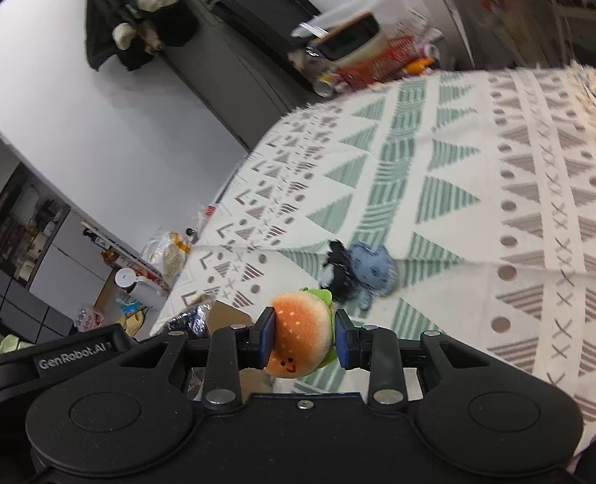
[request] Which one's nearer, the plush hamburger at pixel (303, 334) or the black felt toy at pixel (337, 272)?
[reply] the plush hamburger
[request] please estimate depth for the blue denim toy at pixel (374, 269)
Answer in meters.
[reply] about 0.270 m
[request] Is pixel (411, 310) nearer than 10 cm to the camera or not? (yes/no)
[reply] no
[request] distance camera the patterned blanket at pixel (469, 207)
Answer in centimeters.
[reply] about 26.4 cm
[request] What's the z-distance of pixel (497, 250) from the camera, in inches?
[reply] about 8.7 in
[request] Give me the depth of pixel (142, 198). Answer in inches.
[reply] about 51.0 in
